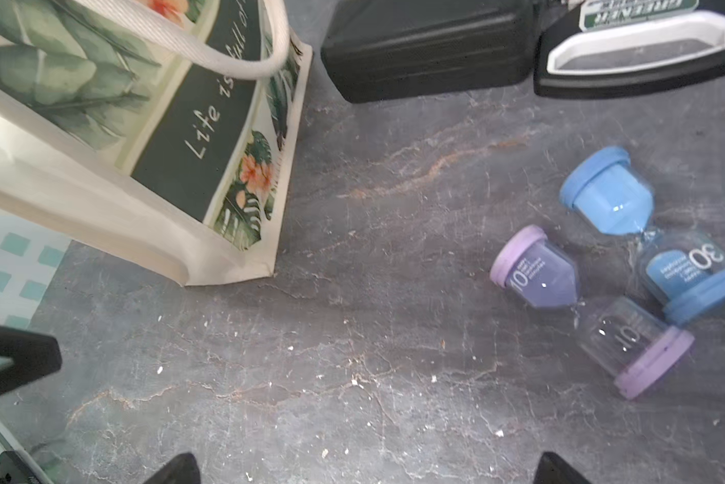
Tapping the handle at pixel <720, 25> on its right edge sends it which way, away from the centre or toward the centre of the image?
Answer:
toward the centre
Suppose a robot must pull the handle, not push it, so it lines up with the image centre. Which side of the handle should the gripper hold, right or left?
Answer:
left
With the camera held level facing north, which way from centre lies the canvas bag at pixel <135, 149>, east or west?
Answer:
west
